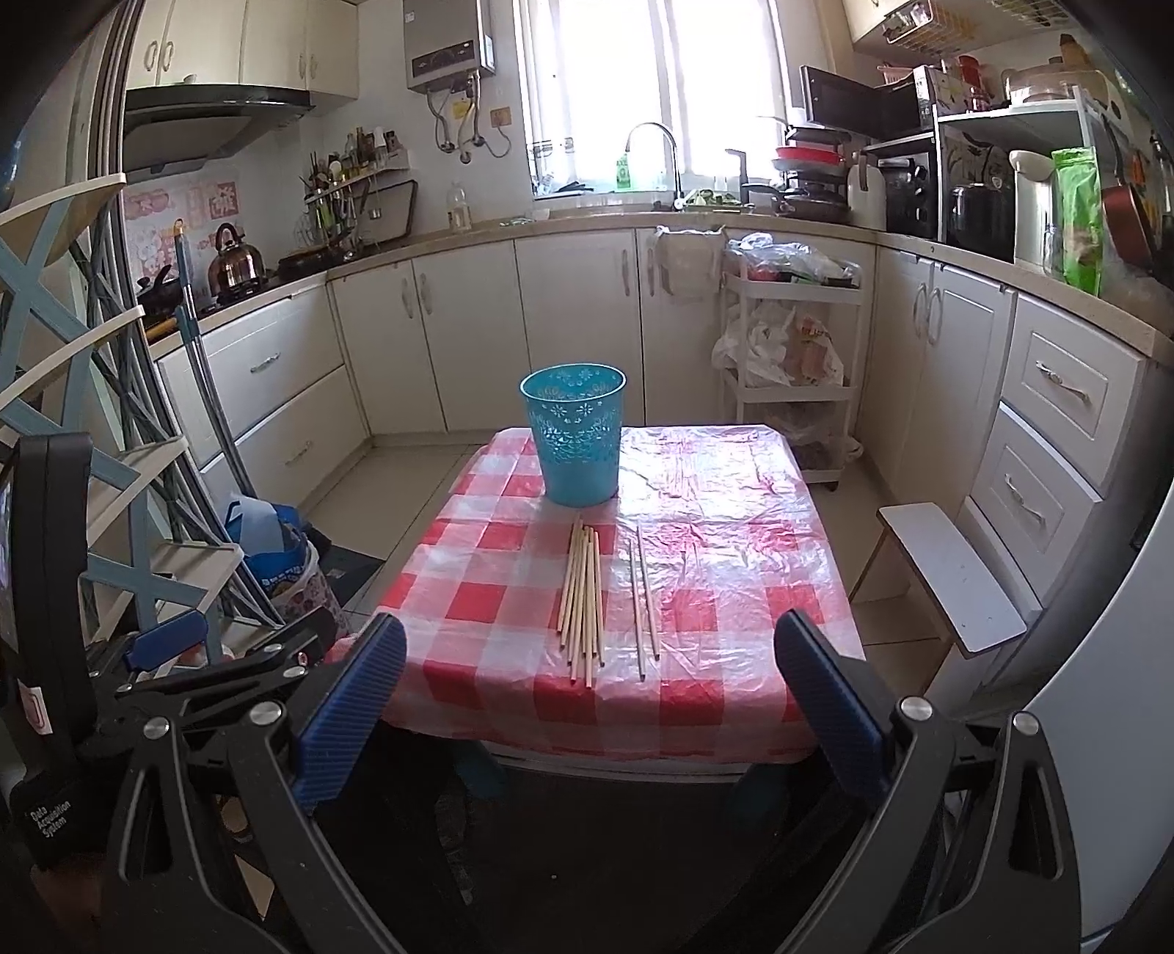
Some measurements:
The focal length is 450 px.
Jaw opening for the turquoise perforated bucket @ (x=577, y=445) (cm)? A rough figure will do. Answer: 11 cm
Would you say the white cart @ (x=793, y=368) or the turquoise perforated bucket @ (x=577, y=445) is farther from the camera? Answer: The white cart
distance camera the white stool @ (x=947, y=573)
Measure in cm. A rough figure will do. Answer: 61 cm
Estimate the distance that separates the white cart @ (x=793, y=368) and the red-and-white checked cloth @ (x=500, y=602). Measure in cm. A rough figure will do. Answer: 108 cm
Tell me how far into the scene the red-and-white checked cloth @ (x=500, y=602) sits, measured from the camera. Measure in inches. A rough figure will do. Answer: 18 in
